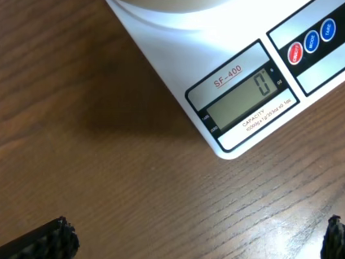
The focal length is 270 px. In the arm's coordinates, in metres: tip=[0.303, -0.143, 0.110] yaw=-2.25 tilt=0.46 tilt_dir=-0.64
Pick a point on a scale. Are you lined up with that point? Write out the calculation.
Scale: pixel (329, 66)
Going straight down, the gripper lands at: (202, 186)
Error right in the image: about 0.092 m
Error up in the image: about 0.093 m
Image right, in the arm's axes = (cos(yaw), sin(yaw)) = (cos(-2.25), sin(-2.25)) = (-0.628, -0.778)
Image up, in the arm's axes = (-sin(yaw), cos(yaw)) = (0.778, -0.628)
Move = error right * image right + error up * image up = 0.092 * (-0.628, -0.778) + 0.093 * (0.778, -0.628) = (0.015, -0.130) m
New position = tip + move = (0.303, -0.143) + (0.015, -0.130) = (0.318, -0.273) m
Length of the move = sqrt(0.015^2 + (-0.130)^2) = 0.131 m
Lined up (within 0.02 m)? 0.131 >= 0.02, so no
